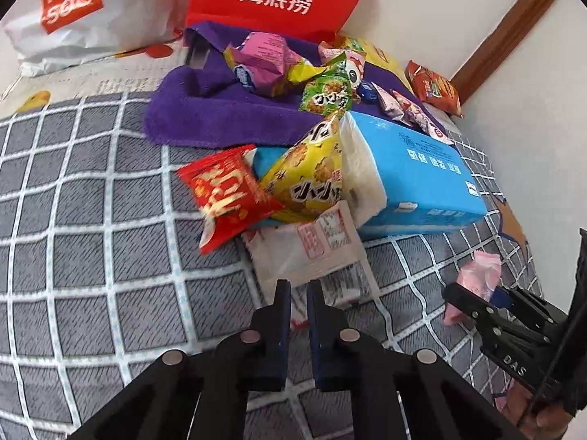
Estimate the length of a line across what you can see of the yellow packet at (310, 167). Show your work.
True span: about 4.7 cm
Opposite edges: (292, 147), (339, 200)
Span in pixels = sqrt((339 - 292)^2 + (200 - 147)^2) = 71 px
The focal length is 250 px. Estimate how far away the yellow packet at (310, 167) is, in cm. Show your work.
Distance = focal length * true span / span in pixels = 250 * 4.7 / 71 = 16.5 cm
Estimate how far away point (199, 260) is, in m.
0.135
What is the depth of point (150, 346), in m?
0.101
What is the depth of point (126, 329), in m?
0.100
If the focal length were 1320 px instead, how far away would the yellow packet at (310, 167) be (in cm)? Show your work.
Distance = focal length * true span / span in pixels = 1320 * 4.7 / 71 = 87.4 cm
